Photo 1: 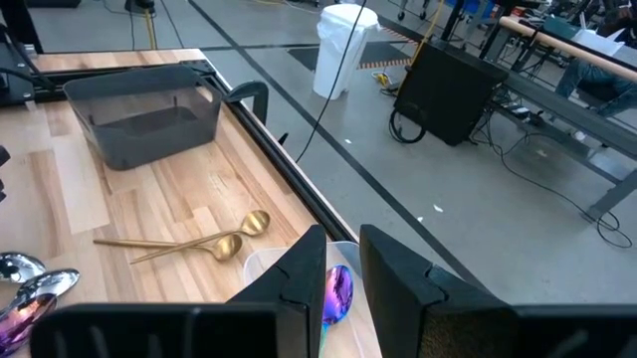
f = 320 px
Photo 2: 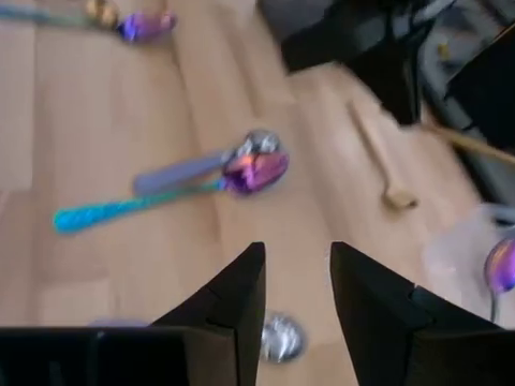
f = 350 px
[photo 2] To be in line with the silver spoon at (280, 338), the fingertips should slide 2mm to the left.
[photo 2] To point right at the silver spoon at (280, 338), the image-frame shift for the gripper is down.
